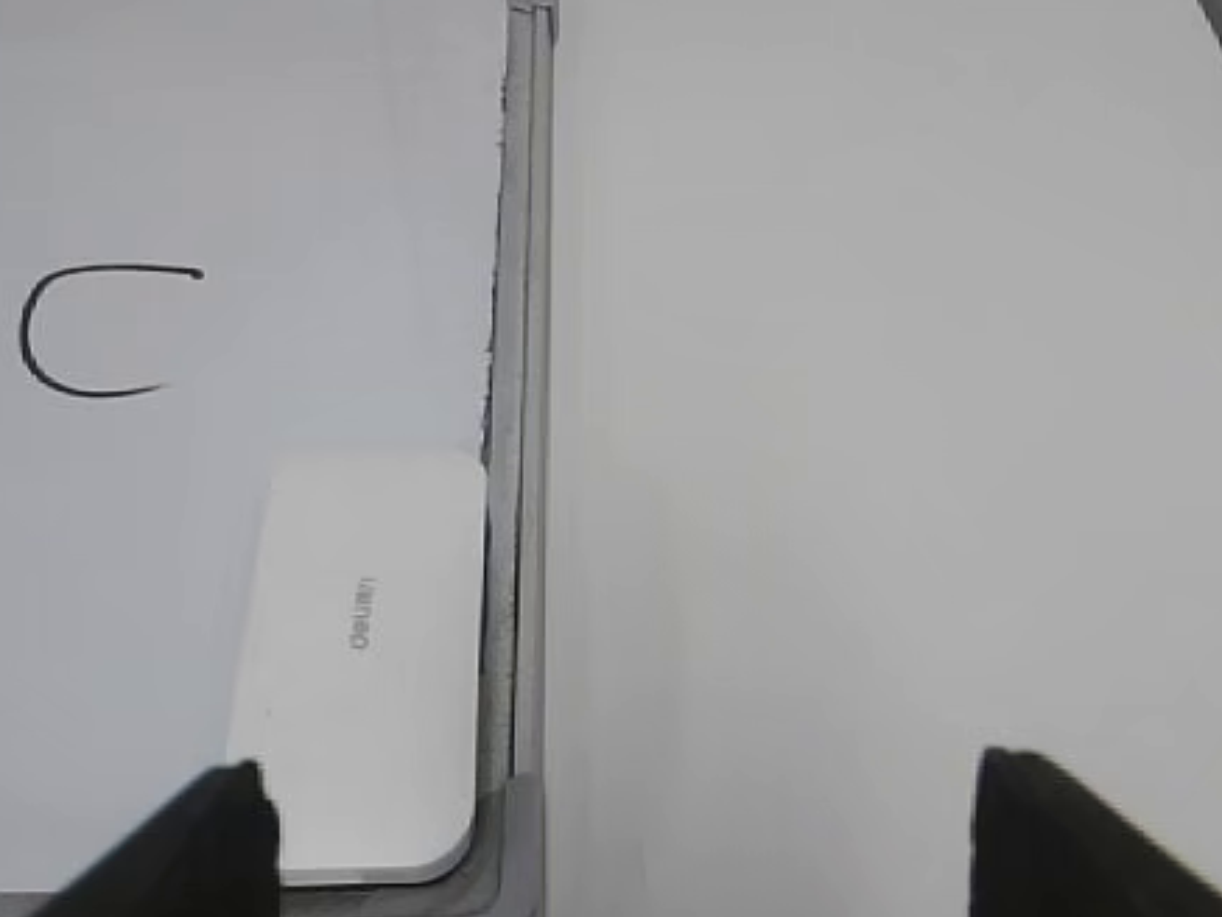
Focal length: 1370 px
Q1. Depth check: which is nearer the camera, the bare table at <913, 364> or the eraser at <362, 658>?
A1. The eraser.

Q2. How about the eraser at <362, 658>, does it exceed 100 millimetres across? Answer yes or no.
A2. No.

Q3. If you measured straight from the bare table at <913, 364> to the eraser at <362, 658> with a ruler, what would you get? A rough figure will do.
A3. 22 centimetres.

